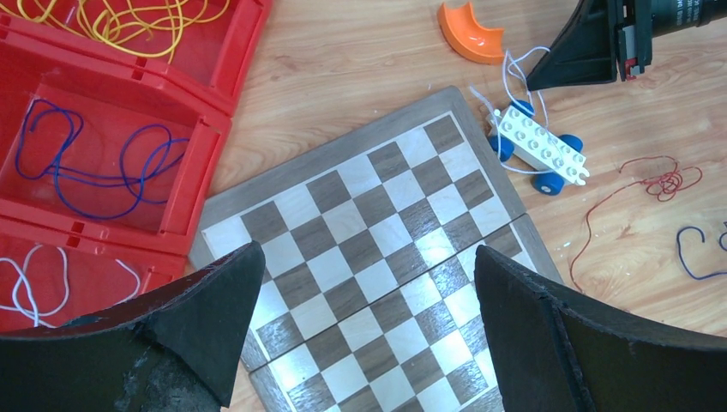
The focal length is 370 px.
> Which way does the red plastic bin at (94,87) travel if it's shoved inward, toward the photo's middle, right or left?
(A) right
(B) left
A
> Suppose the image were accidentally flipped top-to-bottom. On which side of centre would the red plastic bin at (94,87) then be, right or left?
(A) left
(B) right
A
